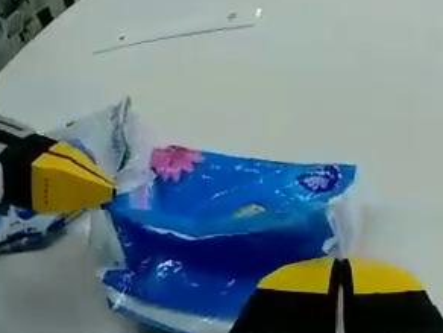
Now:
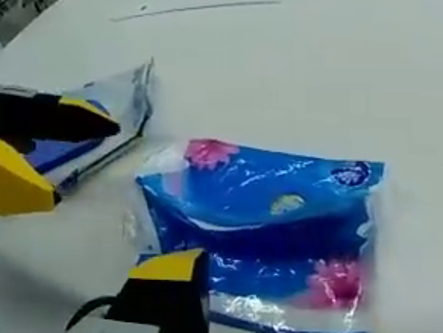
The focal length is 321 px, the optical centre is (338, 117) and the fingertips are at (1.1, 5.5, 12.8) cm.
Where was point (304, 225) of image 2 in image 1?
[266, 237]
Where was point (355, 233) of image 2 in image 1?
[320, 249]
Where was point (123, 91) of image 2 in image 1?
[103, 131]
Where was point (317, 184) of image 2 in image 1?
[281, 191]
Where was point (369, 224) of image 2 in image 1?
[334, 240]
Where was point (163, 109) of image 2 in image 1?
[141, 146]
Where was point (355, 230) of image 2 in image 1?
[320, 246]
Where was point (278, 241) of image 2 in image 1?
[242, 257]
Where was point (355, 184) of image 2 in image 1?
[323, 191]
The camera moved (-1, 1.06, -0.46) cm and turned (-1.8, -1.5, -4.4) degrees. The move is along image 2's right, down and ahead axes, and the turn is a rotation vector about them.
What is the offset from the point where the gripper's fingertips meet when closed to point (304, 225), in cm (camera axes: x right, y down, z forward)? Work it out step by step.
In image 1: (266, 237)
Lens distortion: too large to triangulate
Depth by eye ≈ 14.0 cm
Right of the camera ≈ -1.6 cm
Down from the camera ≈ 4.9 cm
Offset = (right, down, depth) - fingertips = (-1.6, 4.9, 14.0) - (1.1, 5.5, 12.8) = (-2.7, -0.6, 1.2) cm
Between the fingers? maybe
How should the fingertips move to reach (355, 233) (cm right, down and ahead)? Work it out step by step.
In image 1: (320, 249)
Lens distortion: too large to triangulate
Depth by eye ≈ 14.2 cm
Right of the camera ≈ 0.8 cm
Down from the camera ≈ 5.4 cm
Offset = (right, down, depth) - fingertips = (0.8, 5.4, 14.2) - (1.1, 5.5, 12.8) = (-0.3, -0.1, 1.4) cm
Between the fingers? maybe
